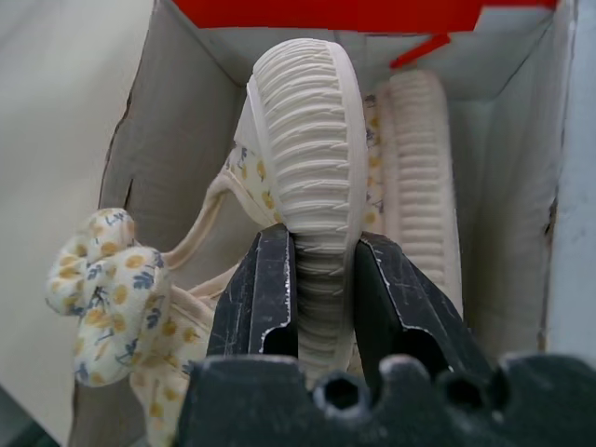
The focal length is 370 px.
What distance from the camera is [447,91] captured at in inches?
6.91

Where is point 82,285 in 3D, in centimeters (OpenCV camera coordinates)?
(-5.7, 1.7, 9.8)

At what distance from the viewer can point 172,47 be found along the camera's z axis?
0.537 ft

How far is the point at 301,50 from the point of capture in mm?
93

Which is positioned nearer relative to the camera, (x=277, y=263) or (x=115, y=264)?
(x=277, y=263)

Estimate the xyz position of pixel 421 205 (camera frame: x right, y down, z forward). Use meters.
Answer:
(0.047, -0.007, 0.137)

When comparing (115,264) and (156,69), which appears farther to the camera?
(156,69)

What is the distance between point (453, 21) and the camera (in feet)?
0.447

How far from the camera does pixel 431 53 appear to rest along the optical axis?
0.507ft

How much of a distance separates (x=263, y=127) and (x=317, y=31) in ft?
0.289

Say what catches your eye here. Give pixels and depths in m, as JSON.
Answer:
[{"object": "shoes", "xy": [413, 177], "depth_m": 0.143}]

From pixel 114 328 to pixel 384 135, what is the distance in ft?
0.405

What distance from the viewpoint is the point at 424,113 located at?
0.153 metres

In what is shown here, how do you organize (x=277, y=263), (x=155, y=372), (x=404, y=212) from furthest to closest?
(x=404, y=212)
(x=155, y=372)
(x=277, y=263)

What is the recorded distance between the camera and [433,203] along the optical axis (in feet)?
0.446

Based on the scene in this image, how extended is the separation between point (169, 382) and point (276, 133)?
7.3 cm

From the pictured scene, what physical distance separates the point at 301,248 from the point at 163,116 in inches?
4.65

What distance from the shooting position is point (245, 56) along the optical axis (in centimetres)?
18.8
